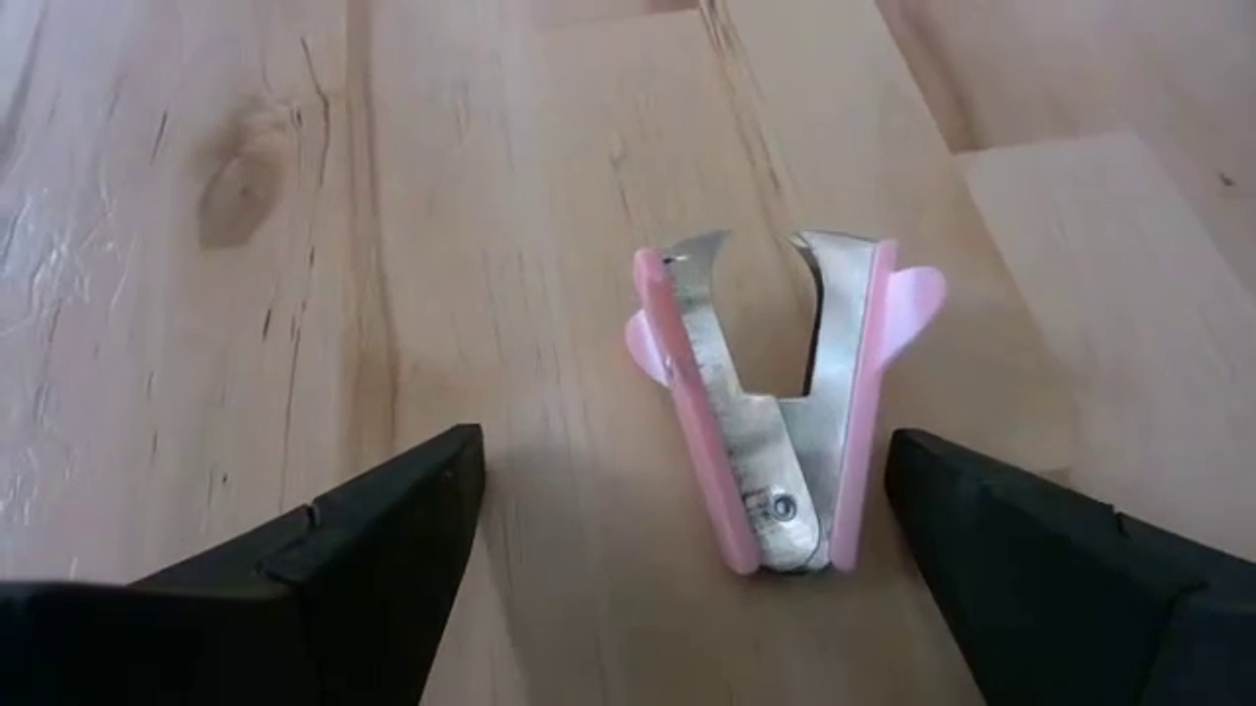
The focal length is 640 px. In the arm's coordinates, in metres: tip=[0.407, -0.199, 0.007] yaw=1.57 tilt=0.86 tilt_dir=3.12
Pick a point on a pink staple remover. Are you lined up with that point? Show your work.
Pink staple remover: at (780, 408)
Going straight down, the gripper lands at: (690, 469)
Error right in the picture ≈ 0.012 m
Error up in the picture ≈ 0.003 m
Picture right, in the arm's axes = (cos(yaw), sin(yaw)) = (cos(1.57), sin(1.57)) = (0.001, 1.000)
Picture up, in the arm's axes = (-sin(yaw), cos(yaw)) = (-1.000, 0.001)
Move = error right × picture right + error up × picture up = 0.012 × (0.001, 1.000) + 0.003 × (-1.000, 0.001) = (-0.003, 0.012) m
New position = tip + move = (0.407, -0.199) + (-0.003, 0.012) = (0.404, -0.187) m
Length of the move = √((-0.003)² + 0.012²) = 0.012 m
Lined up (within 0.02 m)? 0.012 < 0.02, so yes
